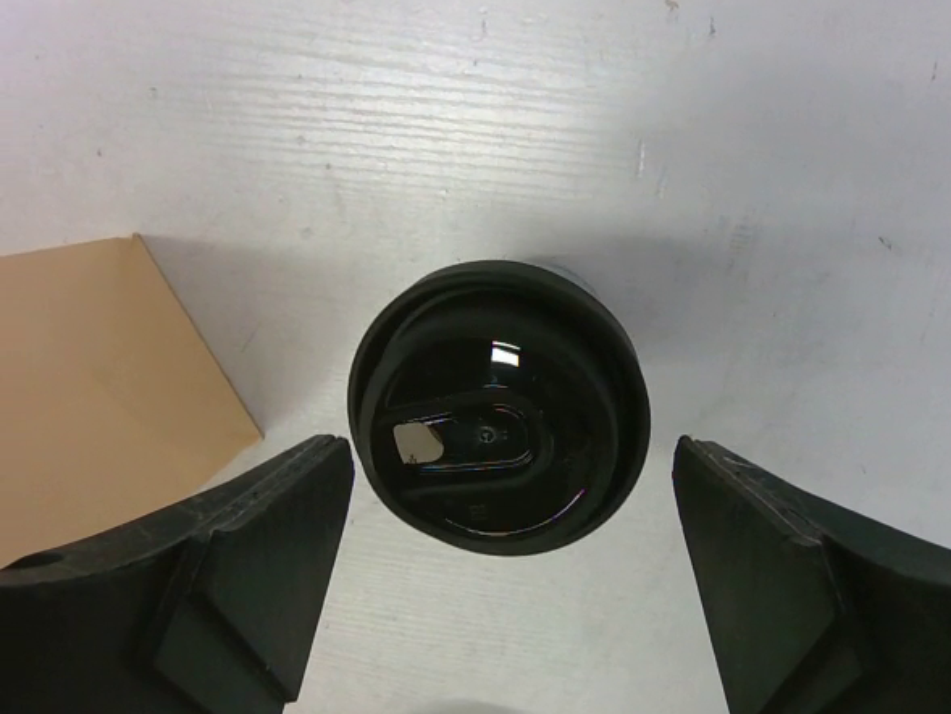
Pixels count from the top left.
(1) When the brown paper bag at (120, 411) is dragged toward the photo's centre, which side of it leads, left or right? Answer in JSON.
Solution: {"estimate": "right"}
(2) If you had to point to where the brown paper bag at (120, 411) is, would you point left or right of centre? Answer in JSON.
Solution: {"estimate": "left"}
